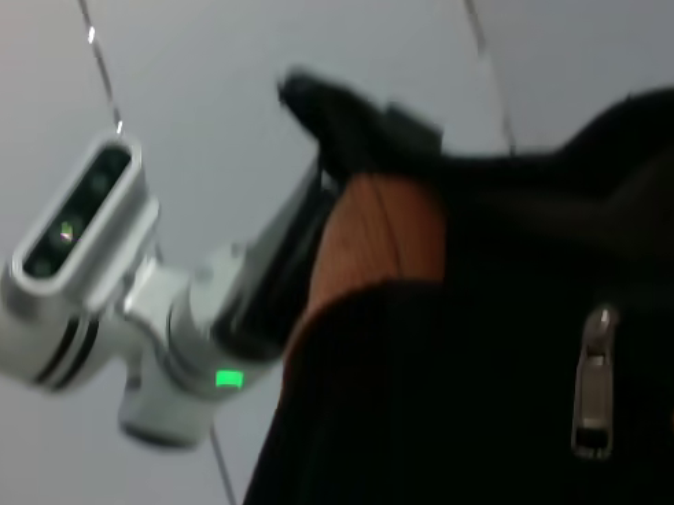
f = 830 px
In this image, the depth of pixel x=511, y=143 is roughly 0.875 metres.
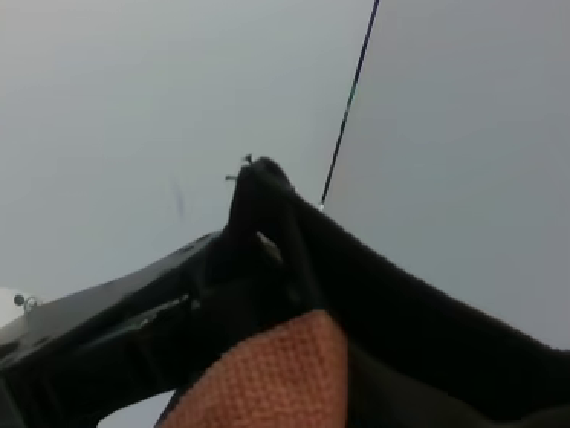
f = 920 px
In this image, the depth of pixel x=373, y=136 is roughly 0.941 metres.
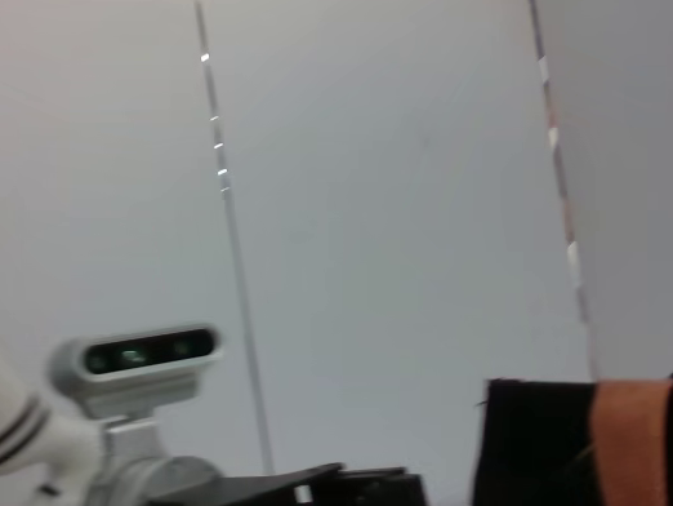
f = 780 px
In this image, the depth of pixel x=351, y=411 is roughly 0.828 metres.
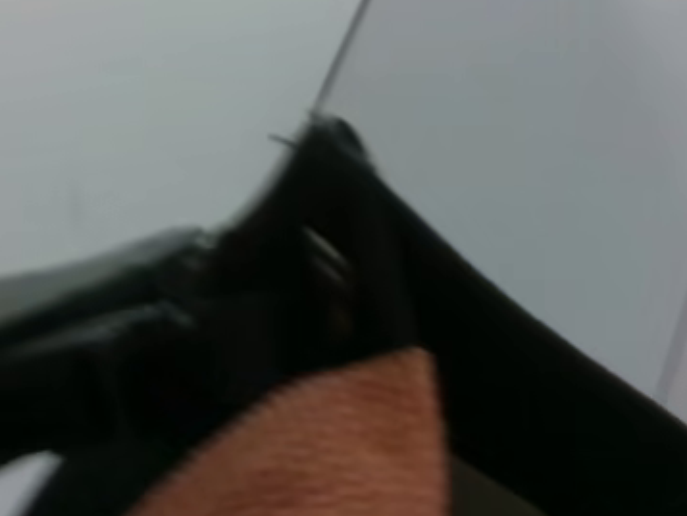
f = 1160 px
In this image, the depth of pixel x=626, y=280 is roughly 0.728 metres.
